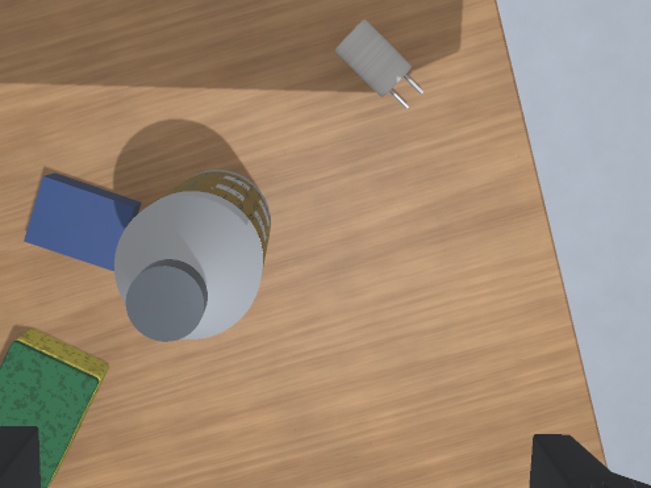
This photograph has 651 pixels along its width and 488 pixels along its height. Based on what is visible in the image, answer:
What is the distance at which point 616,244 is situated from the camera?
3.930ft

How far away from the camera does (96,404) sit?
523 millimetres

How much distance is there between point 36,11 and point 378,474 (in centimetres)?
38.0

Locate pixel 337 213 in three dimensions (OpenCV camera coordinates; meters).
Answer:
(0.008, -0.020, 0.506)

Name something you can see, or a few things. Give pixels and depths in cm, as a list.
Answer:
- bottle [191,250]: 32.2 cm
- charger [375,59]: 47.0 cm
- sponge [41,396]: 48.5 cm
- block [79,220]: 47.6 cm

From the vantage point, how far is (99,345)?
51.6 centimetres

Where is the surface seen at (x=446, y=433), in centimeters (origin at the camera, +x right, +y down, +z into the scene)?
(8.4, 13.1, 53.6)

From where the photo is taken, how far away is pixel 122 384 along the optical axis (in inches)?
20.52

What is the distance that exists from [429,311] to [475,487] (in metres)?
0.132

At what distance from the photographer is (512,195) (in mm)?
508

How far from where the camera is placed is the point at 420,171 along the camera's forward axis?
0.503 meters

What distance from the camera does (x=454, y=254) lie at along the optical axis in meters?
0.514

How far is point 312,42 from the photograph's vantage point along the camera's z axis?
1.595 ft
